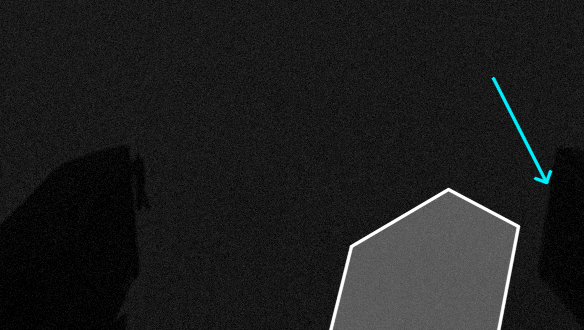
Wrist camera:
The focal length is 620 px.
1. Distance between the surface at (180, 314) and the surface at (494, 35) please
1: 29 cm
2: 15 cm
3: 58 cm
2
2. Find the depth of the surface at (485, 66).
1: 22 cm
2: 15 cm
1
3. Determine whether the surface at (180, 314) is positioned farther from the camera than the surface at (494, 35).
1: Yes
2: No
2
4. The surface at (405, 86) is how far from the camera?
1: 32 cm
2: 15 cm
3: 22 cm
3
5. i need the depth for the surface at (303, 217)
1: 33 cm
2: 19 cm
2
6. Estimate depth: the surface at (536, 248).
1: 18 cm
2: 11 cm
1
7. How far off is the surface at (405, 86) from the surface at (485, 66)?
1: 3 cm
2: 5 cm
1
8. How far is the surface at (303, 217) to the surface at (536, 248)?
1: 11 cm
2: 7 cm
2
